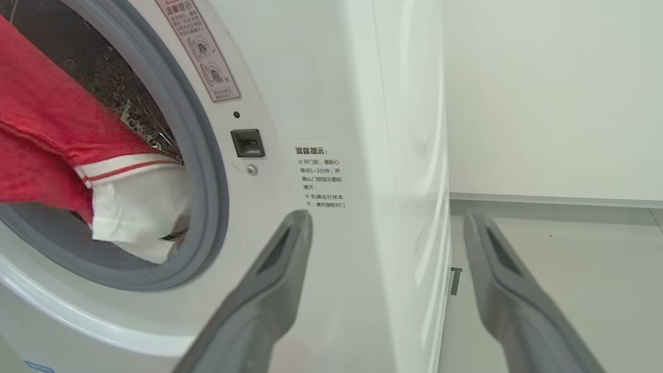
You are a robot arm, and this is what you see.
distance from camera to the white partition panel at pixel [617, 45]? [millimetres]
693 mm
what's the real distance the spot at pixel [317, 295] to the white partition panel at pixel [617, 45]
[millimetres]
750 mm
From this vantage point, how far off is the spot at pixel [397, 201]? [millimetres]
328 mm
how much farther is the spot at pixel [455, 28] compared to the spot at pixel [39, 227]
[millimetres]
316 mm
Estimate how far from the lens the spot at pixel [641, 244] is. [millimetres]
790 mm
